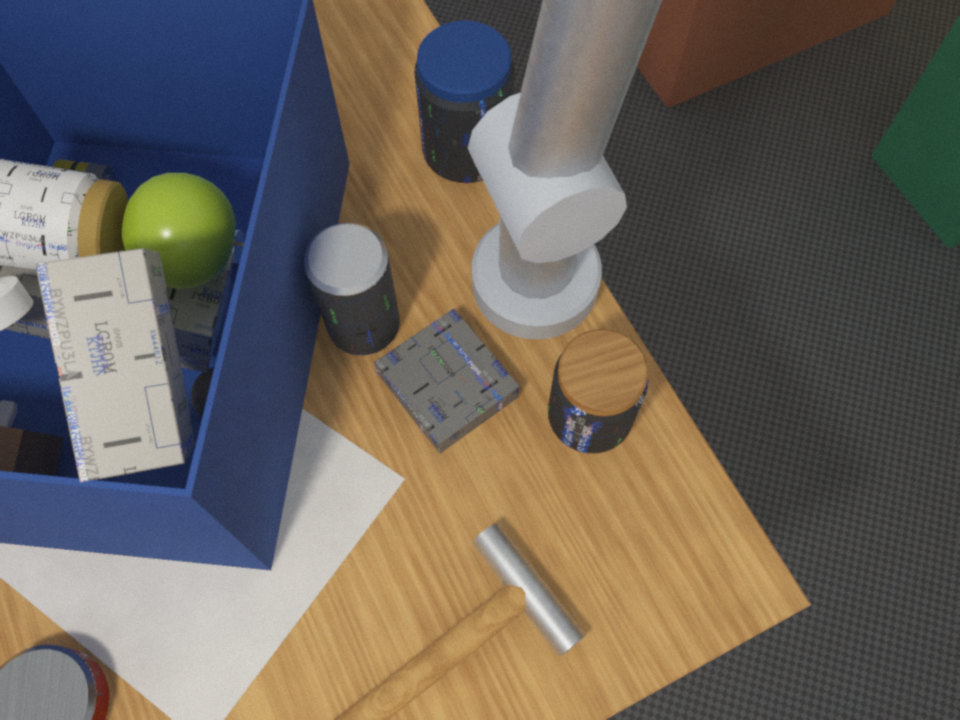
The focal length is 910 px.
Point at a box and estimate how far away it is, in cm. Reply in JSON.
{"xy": [447, 380], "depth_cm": 77.5}
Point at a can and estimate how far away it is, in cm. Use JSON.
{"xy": [353, 287], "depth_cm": 70.4}
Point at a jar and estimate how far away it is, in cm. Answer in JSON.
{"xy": [459, 92], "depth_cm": 77.0}
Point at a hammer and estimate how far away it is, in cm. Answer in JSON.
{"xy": [476, 629], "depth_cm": 69.2}
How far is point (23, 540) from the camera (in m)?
0.72
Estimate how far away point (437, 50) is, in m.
0.79
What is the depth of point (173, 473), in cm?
76.6
